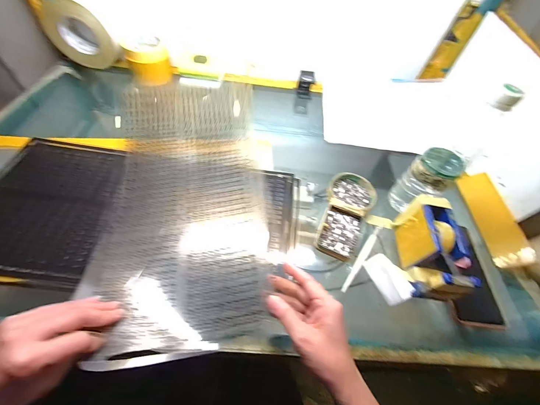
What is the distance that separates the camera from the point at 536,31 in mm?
585

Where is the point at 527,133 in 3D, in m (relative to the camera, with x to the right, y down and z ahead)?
(0.453, -0.121, 0.426)

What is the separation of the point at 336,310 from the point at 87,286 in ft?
1.01

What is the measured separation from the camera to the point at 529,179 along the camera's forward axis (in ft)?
1.35

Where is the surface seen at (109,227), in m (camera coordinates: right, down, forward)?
(-0.248, 0.038, 0.375)

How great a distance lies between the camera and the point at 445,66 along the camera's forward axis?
2.085 feet

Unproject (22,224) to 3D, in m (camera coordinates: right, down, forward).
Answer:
(-0.384, 0.033, 0.376)

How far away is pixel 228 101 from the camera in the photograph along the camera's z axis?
520 millimetres

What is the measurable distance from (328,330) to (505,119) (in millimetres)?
532

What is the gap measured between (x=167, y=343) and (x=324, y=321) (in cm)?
18.3

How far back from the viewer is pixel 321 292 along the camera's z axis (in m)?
0.28

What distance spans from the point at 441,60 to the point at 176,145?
0.71 metres

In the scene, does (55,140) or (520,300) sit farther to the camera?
(55,140)

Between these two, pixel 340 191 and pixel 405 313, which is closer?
pixel 340 191

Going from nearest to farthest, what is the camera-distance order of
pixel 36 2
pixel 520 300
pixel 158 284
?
pixel 158 284 < pixel 520 300 < pixel 36 2

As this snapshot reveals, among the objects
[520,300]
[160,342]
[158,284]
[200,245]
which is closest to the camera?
[160,342]

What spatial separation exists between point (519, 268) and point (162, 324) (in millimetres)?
558

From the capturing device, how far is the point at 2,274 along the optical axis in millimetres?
330

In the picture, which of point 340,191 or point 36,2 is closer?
point 340,191

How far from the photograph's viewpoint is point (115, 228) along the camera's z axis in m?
0.38

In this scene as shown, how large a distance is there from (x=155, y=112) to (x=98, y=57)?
10.76 inches

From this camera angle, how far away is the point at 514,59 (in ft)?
1.54

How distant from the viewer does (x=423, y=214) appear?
0.35 metres
